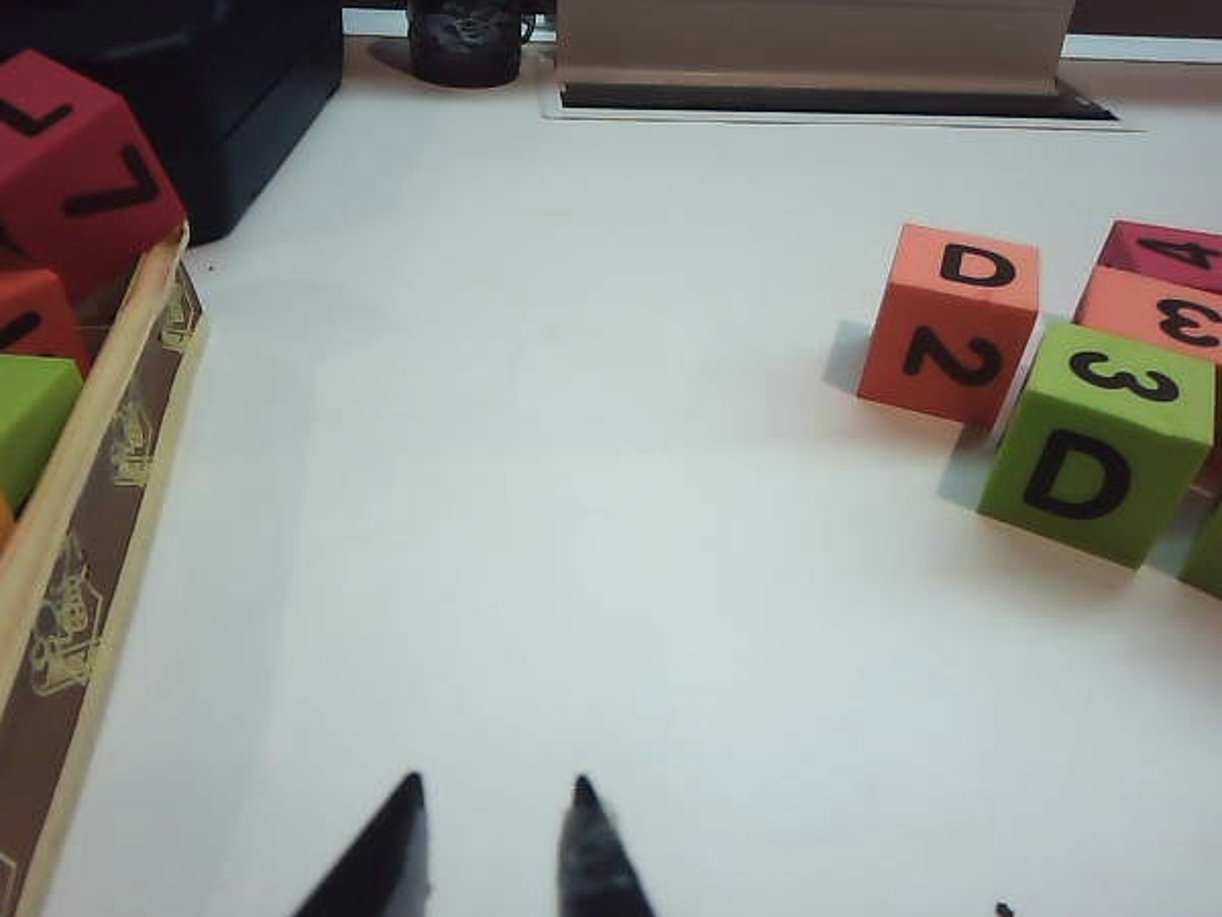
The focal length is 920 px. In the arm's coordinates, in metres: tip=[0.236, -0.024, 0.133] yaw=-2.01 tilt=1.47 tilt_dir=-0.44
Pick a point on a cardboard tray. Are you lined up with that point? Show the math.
Cardboard tray: at (64, 559)
Where the gripper would land, going straight down: below the picture
Error right in the picture ≈ -0.114 m
Error up in the picture ≈ 0.106 m
Picture right, in the arm's axes = (cos(yaw), sin(yaw)) = (cos(-2.01), sin(-2.01)) = (-0.425, -0.905)
Picture up, in the arm's axes = (-sin(yaw), cos(yaw)) = (0.905, -0.425)
Move = error right × picture right + error up × picture up = -0.114 × (-0.425, -0.905) + 0.106 × (0.905, -0.425) = (0.144, 0.058) m
Goal = tip + move = (0.236, -0.024) + (0.144, 0.058) = (0.380, 0.034) m
Length of the move = √(0.144² + 0.058²) = 0.155 m
Lined up (within 0.02 m)? 0.155 ≥ 0.02, so no
